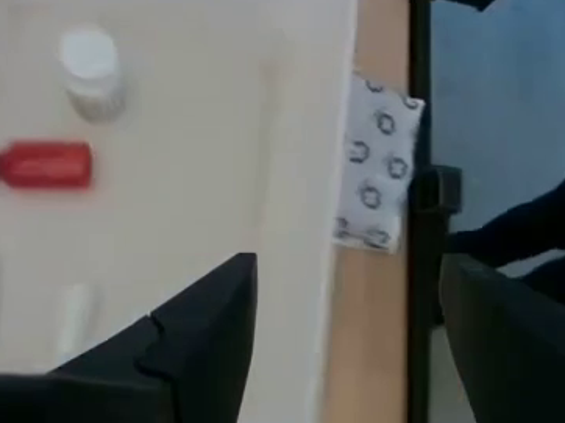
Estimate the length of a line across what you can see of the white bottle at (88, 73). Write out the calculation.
Real span ≈ 4.5 cm
Edges: (64, 78), (121, 67)
Span in the image = √((121 - 64)² + (78 - 67)²) = 58 px
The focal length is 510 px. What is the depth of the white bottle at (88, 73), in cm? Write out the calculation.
Depth = focal length × real span / span in the image = 510 × 4.5 / 58 = 39.6 cm
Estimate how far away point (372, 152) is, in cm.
51.4
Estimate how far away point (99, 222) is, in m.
0.46
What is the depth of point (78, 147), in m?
0.45
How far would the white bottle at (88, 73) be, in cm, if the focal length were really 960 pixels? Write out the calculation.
Depth = focal length × real span / span in the image = 960 × 4.5 / 58 = 74.5 cm
